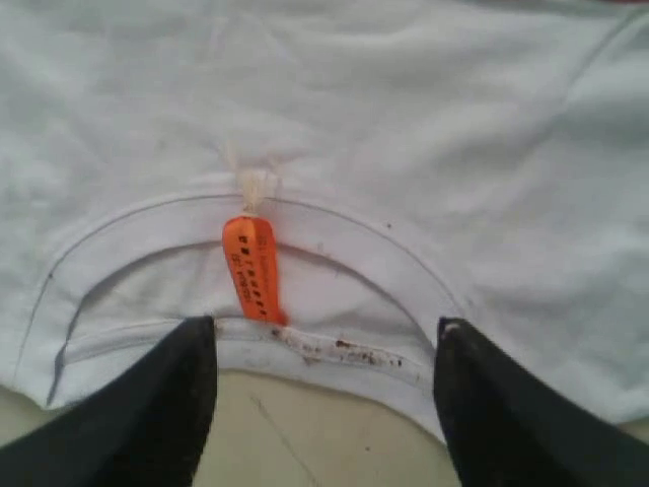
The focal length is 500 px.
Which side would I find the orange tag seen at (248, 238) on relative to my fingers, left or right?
left
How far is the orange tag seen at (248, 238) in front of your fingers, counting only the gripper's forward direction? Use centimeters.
7.4 cm
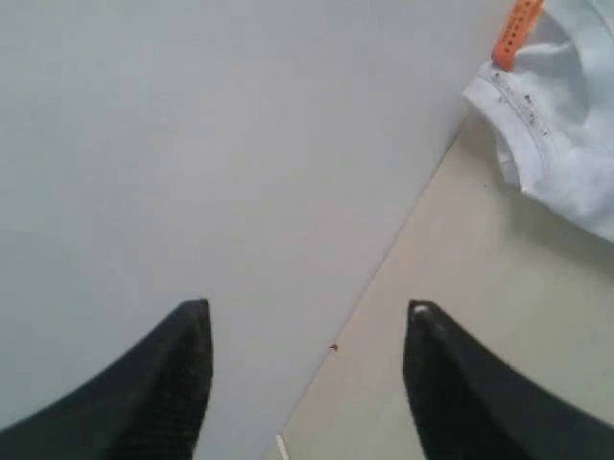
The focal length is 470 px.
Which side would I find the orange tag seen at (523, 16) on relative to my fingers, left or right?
right
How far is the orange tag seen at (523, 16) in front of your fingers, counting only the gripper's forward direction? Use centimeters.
25.9 cm
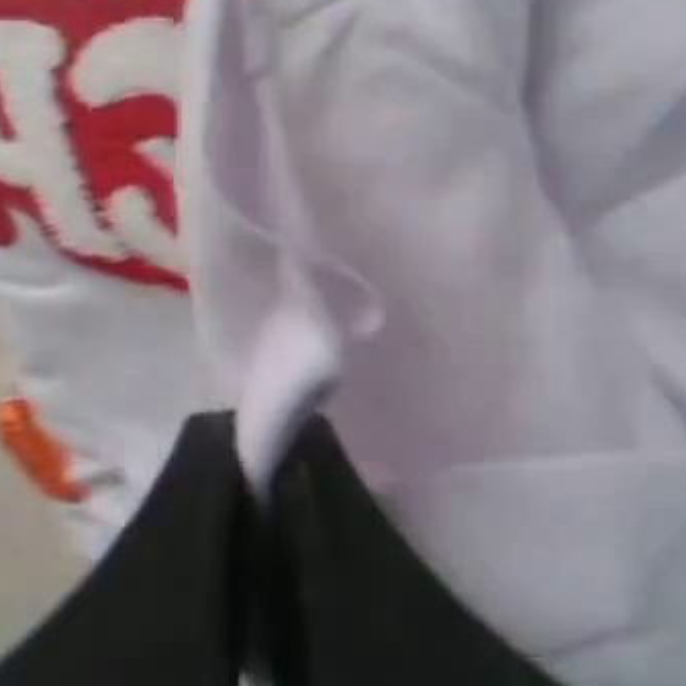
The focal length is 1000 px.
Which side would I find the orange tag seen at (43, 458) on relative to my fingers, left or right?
left
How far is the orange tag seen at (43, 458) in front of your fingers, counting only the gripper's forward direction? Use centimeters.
23.0 cm
